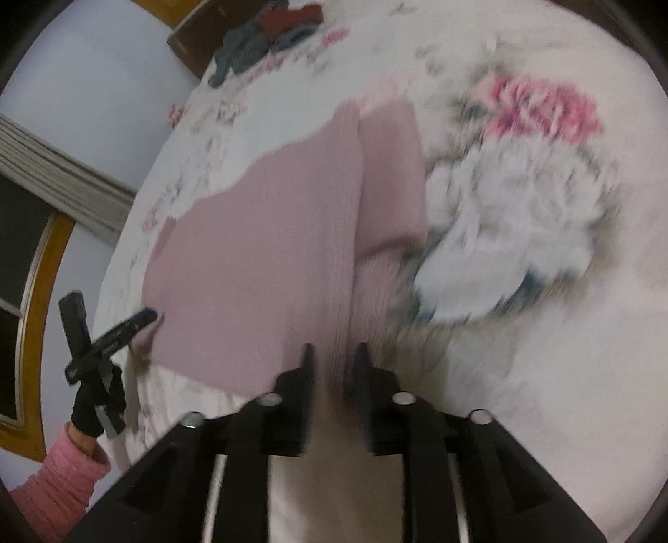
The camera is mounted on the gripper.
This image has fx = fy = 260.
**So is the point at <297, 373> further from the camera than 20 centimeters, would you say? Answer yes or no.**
no

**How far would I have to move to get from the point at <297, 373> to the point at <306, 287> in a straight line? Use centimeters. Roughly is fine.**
Straight line: 8 centimeters.

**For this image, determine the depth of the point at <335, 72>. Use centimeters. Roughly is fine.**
Around 32 centimeters.

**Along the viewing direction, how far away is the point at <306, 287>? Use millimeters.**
Looks like 173 millimeters.

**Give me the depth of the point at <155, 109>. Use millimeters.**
Somewhere near 1189 millimeters.

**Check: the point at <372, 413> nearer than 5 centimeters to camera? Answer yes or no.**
no

